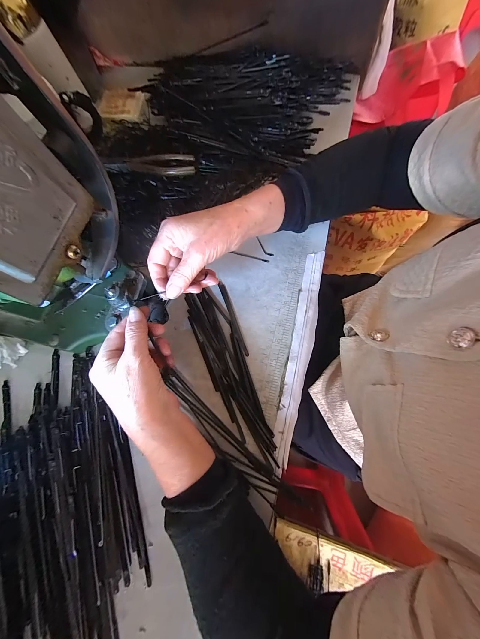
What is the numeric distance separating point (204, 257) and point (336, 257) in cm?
55.2

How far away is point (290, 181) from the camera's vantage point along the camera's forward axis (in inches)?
10.10

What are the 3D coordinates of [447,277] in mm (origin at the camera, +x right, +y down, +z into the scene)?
(171, -34, 189)

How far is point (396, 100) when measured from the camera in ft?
1.76

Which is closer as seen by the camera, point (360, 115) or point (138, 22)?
point (138, 22)

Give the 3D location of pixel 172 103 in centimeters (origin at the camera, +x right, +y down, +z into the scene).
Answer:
(-10.8, -34.3, 36.5)

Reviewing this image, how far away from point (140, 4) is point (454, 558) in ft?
2.58

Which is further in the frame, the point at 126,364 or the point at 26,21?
the point at 26,21

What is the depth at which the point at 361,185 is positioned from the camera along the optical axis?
0.968 ft

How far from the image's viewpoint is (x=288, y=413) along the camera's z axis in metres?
0.25

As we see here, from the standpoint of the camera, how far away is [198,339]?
0.29 metres

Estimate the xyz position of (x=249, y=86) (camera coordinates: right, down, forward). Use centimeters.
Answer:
(1.5, -34.7, 34.2)

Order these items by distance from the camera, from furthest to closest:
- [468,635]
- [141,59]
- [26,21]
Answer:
[141,59] > [26,21] > [468,635]

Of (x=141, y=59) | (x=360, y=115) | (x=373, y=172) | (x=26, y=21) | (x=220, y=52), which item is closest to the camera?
(x=373, y=172)

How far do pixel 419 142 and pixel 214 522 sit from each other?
15.13 inches

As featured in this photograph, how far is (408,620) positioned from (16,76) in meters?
0.39

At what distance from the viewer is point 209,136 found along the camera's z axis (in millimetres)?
359

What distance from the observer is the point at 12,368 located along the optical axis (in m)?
0.31

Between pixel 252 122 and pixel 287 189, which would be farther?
pixel 252 122

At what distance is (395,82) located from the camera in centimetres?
54.6

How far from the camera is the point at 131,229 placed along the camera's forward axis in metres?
0.33

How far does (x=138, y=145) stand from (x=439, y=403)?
1.745ft

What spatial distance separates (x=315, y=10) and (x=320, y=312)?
1.567 ft
